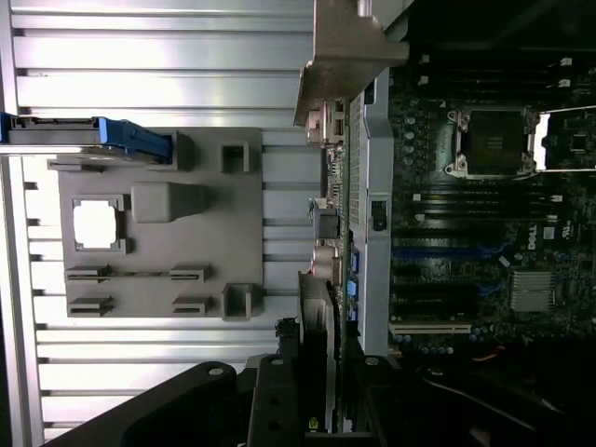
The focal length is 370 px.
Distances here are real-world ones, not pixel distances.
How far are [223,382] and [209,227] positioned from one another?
31.9 cm

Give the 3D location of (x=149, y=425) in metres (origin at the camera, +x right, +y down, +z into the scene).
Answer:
(-0.033, 0.044, 0.081)

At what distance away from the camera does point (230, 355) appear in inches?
16.65

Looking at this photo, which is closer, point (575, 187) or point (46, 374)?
point (575, 187)

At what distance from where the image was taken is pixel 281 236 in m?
0.410

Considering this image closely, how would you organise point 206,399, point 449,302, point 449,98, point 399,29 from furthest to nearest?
point 449,302 > point 449,98 > point 399,29 > point 206,399

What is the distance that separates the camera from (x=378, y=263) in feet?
0.795

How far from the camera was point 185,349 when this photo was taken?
422 mm

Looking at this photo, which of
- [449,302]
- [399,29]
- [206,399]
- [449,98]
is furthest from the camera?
[449,302]

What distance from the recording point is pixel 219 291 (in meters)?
0.410

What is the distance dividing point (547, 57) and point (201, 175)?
0.380 meters

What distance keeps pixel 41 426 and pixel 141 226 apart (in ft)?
0.900

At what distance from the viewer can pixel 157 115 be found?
39.5 cm

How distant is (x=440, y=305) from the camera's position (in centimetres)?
40.1

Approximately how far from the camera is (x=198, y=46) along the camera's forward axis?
1.271 ft

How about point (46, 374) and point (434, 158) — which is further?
point (46, 374)

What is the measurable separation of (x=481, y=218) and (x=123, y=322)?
1.365 ft

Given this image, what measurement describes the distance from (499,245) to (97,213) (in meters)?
0.430

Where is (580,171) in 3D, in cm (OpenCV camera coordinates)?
(30.5, -6.1, 38.9)

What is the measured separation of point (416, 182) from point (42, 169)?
40.8cm

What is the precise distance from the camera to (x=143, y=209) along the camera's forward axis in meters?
0.258

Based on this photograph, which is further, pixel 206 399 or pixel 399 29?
pixel 399 29

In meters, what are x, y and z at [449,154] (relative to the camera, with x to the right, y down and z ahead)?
(0.160, -0.078, 0.383)
